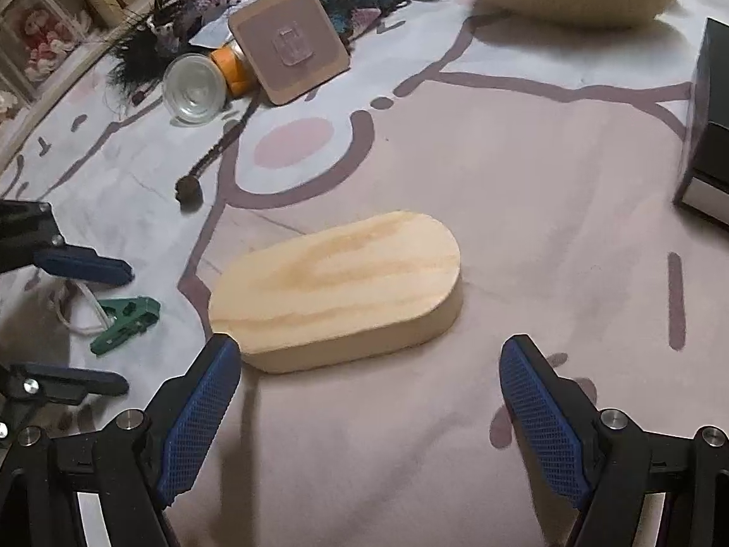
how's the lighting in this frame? Dim indoor light, with soft shadows
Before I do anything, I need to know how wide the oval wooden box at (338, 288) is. ~1.9 inches
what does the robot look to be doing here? It seems to be reaching to pick up the rounded wooden piece from the patterned cloth.
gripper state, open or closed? Open, jaws spread apart
